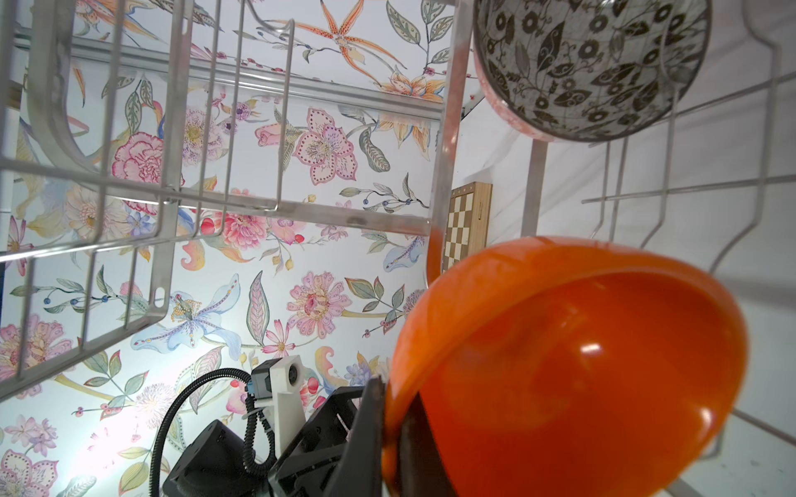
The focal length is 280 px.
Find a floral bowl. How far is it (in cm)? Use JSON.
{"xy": [573, 63], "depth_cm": 18.4}
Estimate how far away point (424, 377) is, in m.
0.069
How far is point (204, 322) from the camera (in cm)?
64.1
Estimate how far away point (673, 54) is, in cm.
14.8
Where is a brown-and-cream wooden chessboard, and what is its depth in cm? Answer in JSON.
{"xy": [471, 199], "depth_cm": 43.9}
